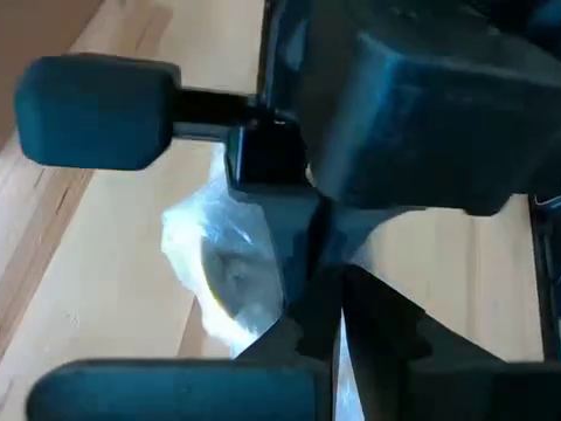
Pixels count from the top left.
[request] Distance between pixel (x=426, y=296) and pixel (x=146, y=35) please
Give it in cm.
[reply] Approximately 33.5 centimeters
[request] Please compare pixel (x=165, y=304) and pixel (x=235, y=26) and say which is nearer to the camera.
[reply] Pixel (x=165, y=304)
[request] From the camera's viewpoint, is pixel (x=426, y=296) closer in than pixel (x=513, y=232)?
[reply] Yes
